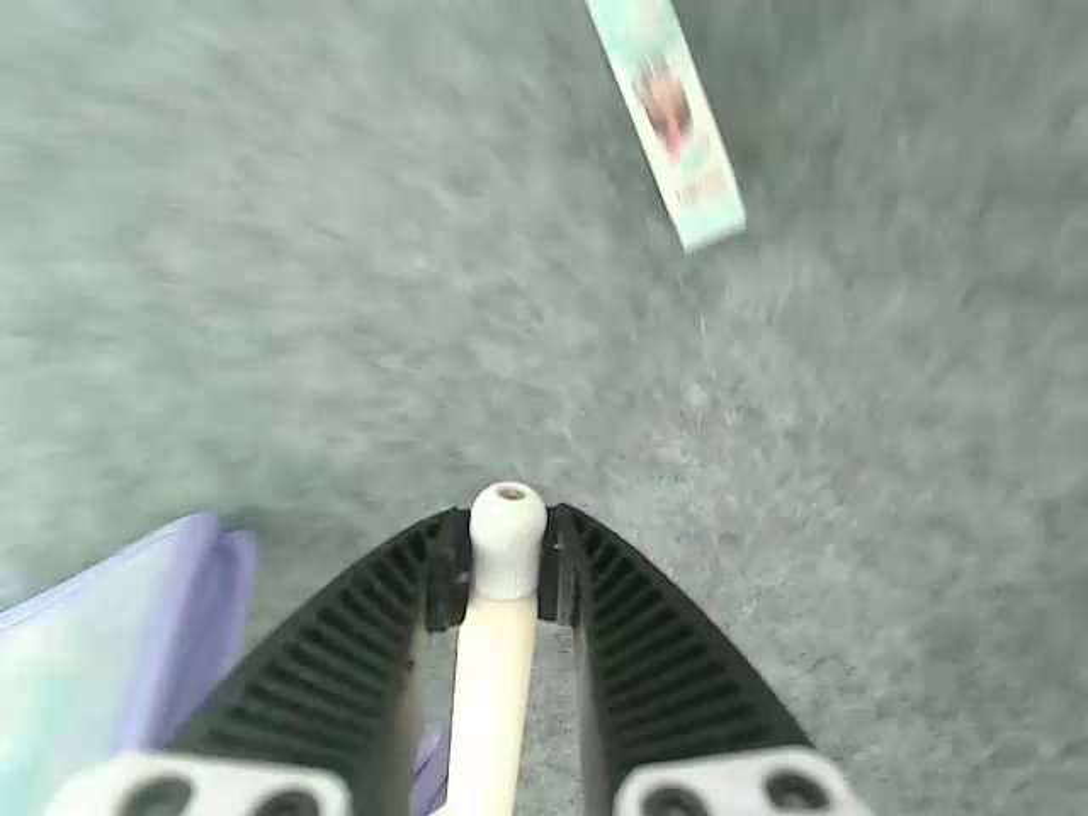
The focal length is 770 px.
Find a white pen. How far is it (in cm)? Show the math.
Pixel: (488, 680)
Edges: (456, 646), (532, 653)
Size in pixels = √((532 - 456)² + (653 - 646)²) = 76 px
Actual size ≈ 1.3 cm
Distance = focal length · actual size / size in pixels = 770 · 1.3 / 76 = 13.2 cm
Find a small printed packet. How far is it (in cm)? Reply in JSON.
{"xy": [667, 111], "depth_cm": 18.7}
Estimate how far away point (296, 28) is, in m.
0.201
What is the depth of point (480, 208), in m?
0.208
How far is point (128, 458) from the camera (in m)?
0.247
